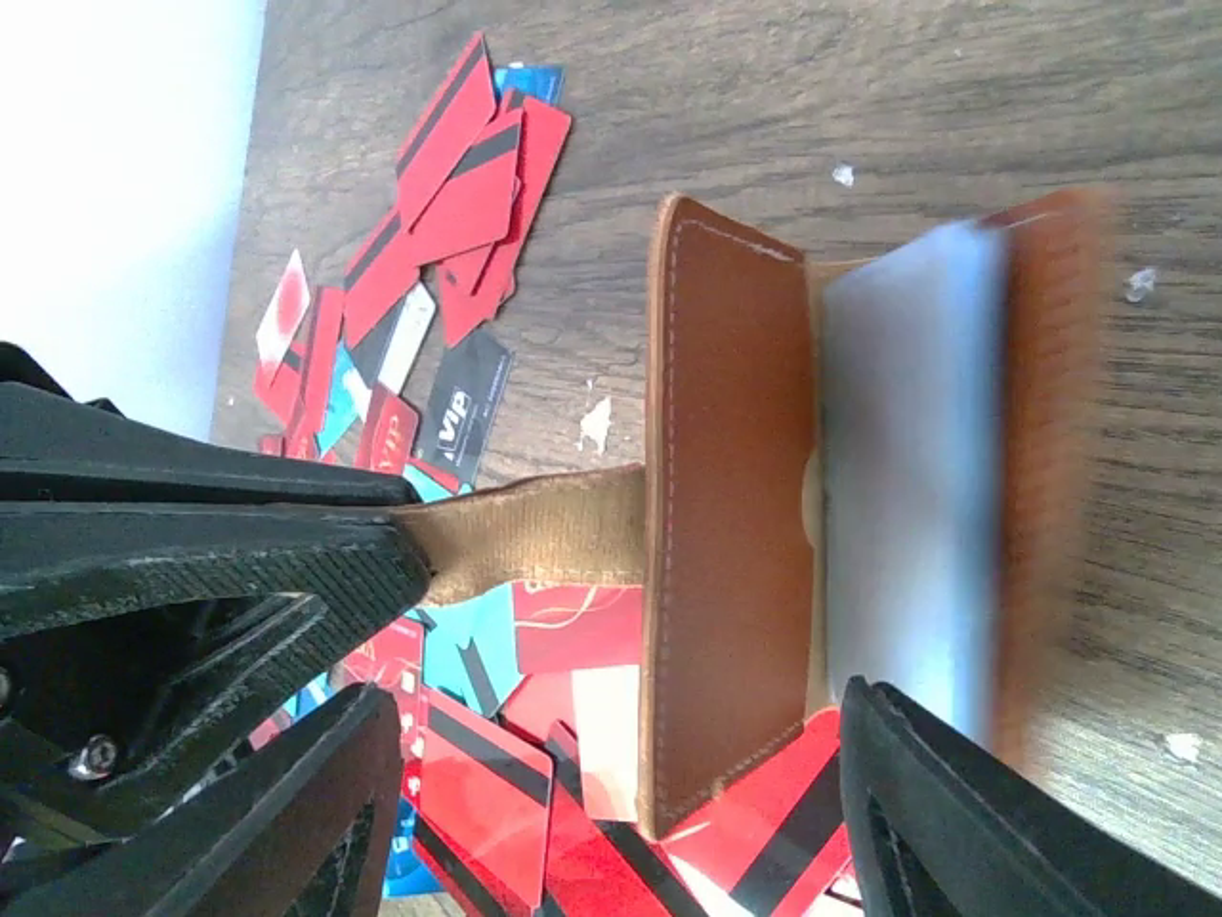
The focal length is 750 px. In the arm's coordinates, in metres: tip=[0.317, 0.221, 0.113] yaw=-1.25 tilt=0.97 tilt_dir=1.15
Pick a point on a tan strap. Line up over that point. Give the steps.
Tan strap: at (558, 526)
Going straight down, the gripper lands at: (957, 665)
Error right in the image ≈ -0.021 m
Error up in the image ≈ 0.027 m
Image right, in the arm's axes = (cos(yaw), sin(yaw)) = (cos(-1.25), sin(-1.25)) = (0.315, -0.949)
Image up, in the arm's axes = (-sin(yaw), cos(yaw)) = (0.949, 0.315)
Move = error right · image right + error up · image up = -0.021 · (0.315, -0.949) + 0.027 · (0.949, 0.315) = (0.019, 0.028) m
New position = tip + move = (0.317, 0.221) + (0.019, 0.028) = (0.336, 0.249) m
Length of the move = √(0.019² + 0.028²) = 0.034 m
Lined up before the move (within 0.02 m)? 0.034 ≥ 0.02, so no
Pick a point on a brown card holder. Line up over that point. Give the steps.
Brown card holder: at (715, 524)
Going straight down, the gripper lands at: (957, 665)
Error right in the image ≈ -0.008 m
Error up in the image ≈ 0.028 m
Image right, in the arm's axes = (cos(yaw), sin(yaw)) = (cos(-1.25), sin(-1.25)) = (0.315, -0.949)
Image up, in the arm's axes = (-sin(yaw), cos(yaw)) = (0.949, 0.315)
Move = error right · image right + error up · image up = -0.008 · (0.315, -0.949) + 0.028 · (0.949, 0.315) = (0.024, 0.016) m
New position = tip + move = (0.317, 0.221) + (0.024, 0.016) = (0.341, 0.237) m
Length of the move = √(0.024² + 0.016²) = 0.029 m
Lined up before the move (within 0.02 m)? 0.029 ≥ 0.02, so no
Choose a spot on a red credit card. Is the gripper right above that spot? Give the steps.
Red credit card: at (461, 109)
Going straight down, the gripper lands at: (957, 665)
Error right in the image ≈ -0.206 m
Error up in the image ≈ 0.231 m
Image right, in the arm's axes = (cos(yaw), sin(yaw)) = (cos(-1.25), sin(-1.25)) = (0.315, -0.949)
Image up, in the arm's axes = (-sin(yaw), cos(yaw)) = (0.949, 0.315)
Move = error right · image right + error up · image up = -0.206 · (0.315, -0.949) + 0.231 · (0.949, 0.315) = (0.154, 0.268) m
New position = tip + move = (0.317, 0.221) + (0.154, 0.268) = (0.471, 0.489) m
Length of the move = √(0.154² + 0.268²) = 0.309 m
Lined up (within 0.02 m)? 0.309 ≥ 0.02, so no
